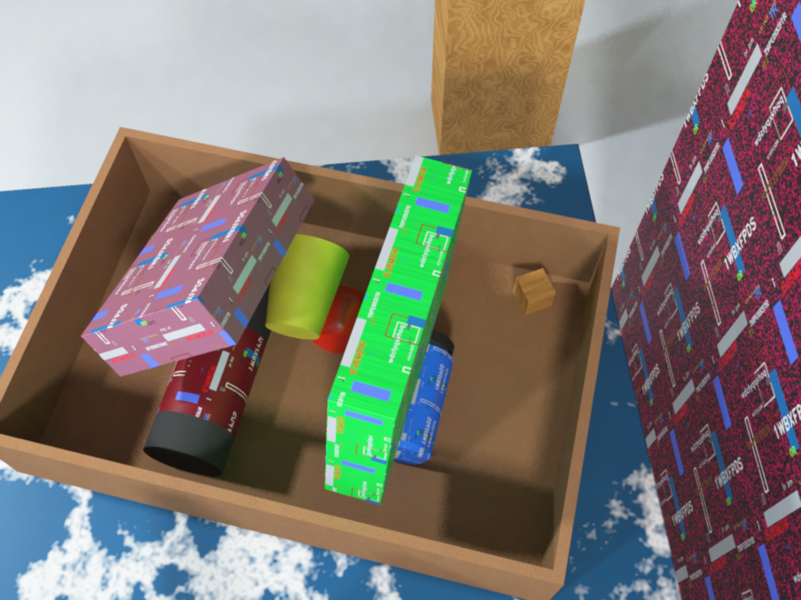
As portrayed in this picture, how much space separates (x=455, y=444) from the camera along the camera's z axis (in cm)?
102.2

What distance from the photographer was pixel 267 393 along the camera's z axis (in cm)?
105.1

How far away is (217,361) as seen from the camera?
3.201ft

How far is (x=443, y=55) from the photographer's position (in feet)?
5.711

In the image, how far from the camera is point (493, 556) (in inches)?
33.52

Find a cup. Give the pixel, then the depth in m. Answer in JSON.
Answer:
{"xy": [305, 287], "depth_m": 0.953}

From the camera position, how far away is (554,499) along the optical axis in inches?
38.10

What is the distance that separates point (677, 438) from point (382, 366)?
2.464 feet

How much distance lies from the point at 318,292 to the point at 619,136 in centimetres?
127.4

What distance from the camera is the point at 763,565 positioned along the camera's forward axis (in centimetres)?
108.3

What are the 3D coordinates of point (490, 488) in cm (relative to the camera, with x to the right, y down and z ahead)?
(9.9, 20.9, 99.9)

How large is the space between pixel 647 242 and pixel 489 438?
544 mm

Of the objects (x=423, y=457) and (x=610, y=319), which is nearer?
(x=423, y=457)

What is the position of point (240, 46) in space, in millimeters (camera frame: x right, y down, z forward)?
(-383, -607, 2158)

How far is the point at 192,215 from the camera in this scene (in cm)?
98.4

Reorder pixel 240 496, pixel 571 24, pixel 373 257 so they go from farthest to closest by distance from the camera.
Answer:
1. pixel 571 24
2. pixel 373 257
3. pixel 240 496

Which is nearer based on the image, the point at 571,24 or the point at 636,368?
the point at 636,368

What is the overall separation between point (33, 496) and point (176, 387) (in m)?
0.211
